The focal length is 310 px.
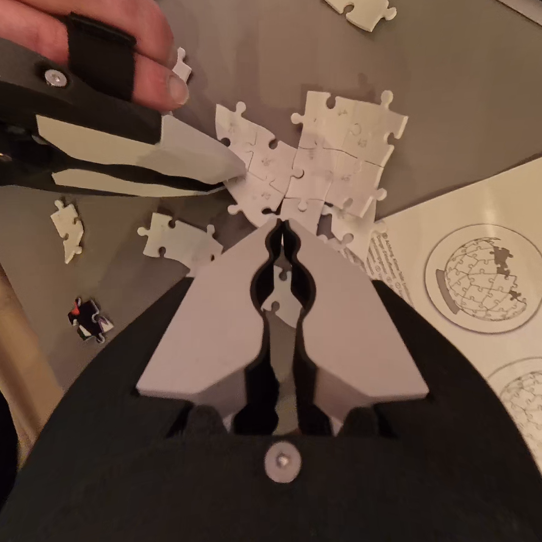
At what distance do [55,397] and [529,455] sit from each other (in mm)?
319

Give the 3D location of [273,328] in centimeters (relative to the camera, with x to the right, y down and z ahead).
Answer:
(0.2, 3.2, 18.2)

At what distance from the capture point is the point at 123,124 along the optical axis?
115 millimetres

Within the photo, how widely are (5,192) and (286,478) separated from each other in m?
0.317

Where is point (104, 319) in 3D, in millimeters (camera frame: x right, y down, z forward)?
(-119, 33, 226)

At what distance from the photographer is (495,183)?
0.447 ft

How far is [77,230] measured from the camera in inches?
9.05

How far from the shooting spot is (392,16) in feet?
0.466

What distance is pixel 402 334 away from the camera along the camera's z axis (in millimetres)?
77

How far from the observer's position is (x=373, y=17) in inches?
5.78

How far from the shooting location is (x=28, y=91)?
3.74 inches

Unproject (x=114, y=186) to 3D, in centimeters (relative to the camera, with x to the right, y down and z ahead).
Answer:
(-8.3, -4.6, 16.4)

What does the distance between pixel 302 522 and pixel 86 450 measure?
0.039 m

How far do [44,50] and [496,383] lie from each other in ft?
0.747

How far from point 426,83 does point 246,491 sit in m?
0.178

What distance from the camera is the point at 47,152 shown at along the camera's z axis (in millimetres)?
146

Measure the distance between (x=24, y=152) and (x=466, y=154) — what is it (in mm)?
203

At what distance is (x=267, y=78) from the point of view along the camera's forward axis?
0.172 metres
